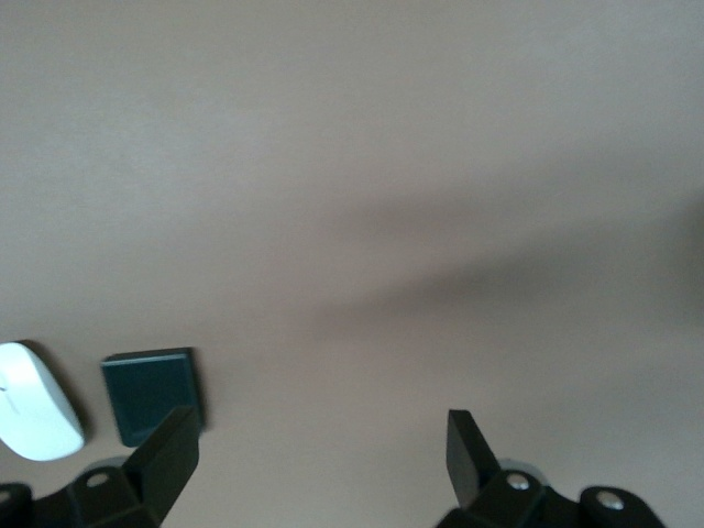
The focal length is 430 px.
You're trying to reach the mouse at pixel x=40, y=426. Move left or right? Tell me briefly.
From what I can see, left.
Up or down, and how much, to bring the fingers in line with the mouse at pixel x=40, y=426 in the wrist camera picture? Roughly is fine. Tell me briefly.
It's 10 cm down.
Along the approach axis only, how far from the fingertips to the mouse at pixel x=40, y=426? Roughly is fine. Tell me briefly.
Approx. 20 cm.
